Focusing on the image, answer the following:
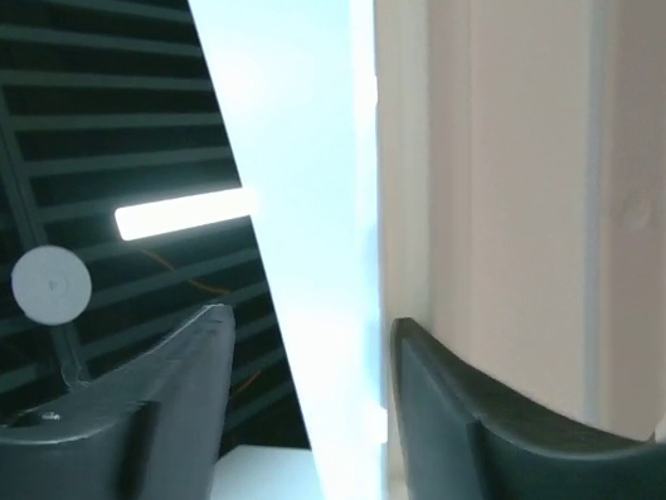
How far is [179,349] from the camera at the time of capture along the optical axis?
0.11 m

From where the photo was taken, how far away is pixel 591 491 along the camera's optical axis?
0.05m

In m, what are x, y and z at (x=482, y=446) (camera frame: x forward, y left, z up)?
(0.077, -0.021, -0.028)

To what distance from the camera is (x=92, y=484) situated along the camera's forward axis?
0.06m

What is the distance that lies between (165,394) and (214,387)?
4.4 centimetres

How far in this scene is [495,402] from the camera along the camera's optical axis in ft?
0.29

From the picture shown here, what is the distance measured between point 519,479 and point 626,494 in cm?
1.8

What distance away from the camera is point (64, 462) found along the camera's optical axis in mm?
54

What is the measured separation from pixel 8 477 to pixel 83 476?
1.2cm

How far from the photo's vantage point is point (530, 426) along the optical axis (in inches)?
2.98

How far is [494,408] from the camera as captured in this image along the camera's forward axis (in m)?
0.08

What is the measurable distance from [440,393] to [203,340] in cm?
5.2

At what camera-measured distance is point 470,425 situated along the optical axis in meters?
0.08

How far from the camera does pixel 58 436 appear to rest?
0.197 feet

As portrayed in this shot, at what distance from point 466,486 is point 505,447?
0.02 metres

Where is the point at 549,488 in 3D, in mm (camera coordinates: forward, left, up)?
(56, -22, -25)

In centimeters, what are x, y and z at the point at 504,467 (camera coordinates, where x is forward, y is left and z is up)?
(6.9, -2.2, -2.8)
